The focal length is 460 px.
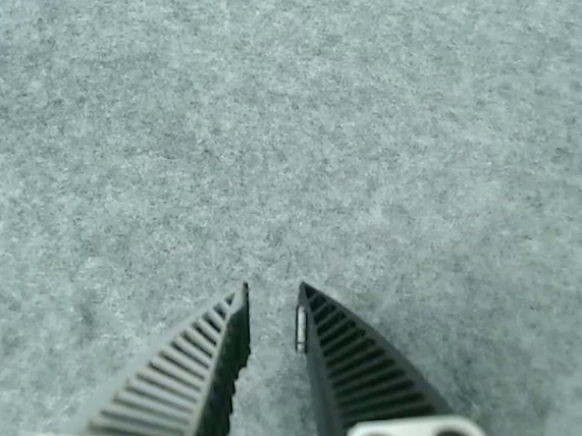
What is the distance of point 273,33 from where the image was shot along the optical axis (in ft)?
0.740

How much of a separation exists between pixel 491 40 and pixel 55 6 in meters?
0.214

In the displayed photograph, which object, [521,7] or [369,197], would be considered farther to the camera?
[521,7]

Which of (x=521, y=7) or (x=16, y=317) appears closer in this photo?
(x=16, y=317)

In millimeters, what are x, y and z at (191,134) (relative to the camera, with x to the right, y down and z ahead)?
(-43, -36, 201)

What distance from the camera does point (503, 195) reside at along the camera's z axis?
192 millimetres

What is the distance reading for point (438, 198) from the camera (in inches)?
7.51

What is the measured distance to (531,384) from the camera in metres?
0.161

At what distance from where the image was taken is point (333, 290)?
0.175 meters

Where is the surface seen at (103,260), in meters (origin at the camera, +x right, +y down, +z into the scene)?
(-0.071, 0.016, 0.176)

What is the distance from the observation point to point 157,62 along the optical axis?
0.215 meters

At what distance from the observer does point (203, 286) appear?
173 mm

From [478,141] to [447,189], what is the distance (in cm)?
3.0

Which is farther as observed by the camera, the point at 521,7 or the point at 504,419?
the point at 521,7

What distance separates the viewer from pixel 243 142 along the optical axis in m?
0.200

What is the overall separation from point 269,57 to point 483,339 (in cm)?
15.4

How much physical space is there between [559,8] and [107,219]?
0.250 meters

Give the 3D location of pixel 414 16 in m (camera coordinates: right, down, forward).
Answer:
(0.062, -0.102, 0.236)

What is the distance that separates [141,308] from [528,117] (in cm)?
18.6

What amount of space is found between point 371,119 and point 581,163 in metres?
0.094

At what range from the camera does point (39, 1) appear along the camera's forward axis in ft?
0.749
